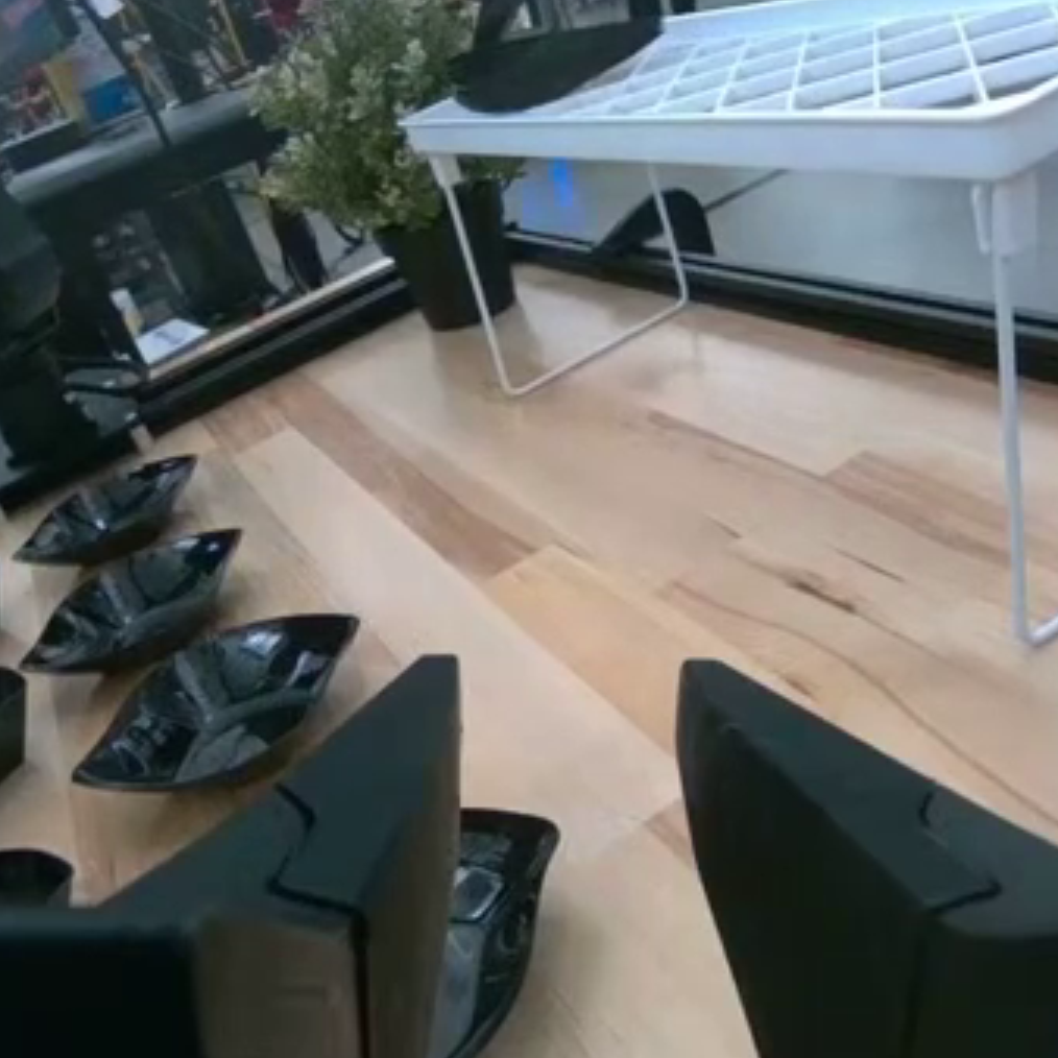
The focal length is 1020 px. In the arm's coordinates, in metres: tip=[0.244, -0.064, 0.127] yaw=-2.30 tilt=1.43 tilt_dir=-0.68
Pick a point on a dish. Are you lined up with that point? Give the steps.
Dish: at (217, 705)
Spot straight below the gripper: below the image
Offset right in the image ≈ -0.151 m
Offset up in the image ≈ 0.202 m
Image right, in the arm's axes = (cos(yaw), sin(yaw)) = (cos(-2.30), sin(-2.30)) = (-0.666, -0.746)
Image up, in the arm's axes = (-sin(yaw), cos(yaw)) = (0.746, -0.666)
Move = offset right · image right + offset up · image up = -0.151 · (-0.666, -0.746) + 0.202 · (0.746, -0.666) = (0.251, -0.022) m
Goal = tip + move = (0.244, -0.064) + (0.251, -0.022) = (0.495, -0.086) m
Length of the move = √(0.251² + (-0.022)²) = 0.252 m
Lined up (within 0.02 m)? 0.252 ≥ 0.02, so no
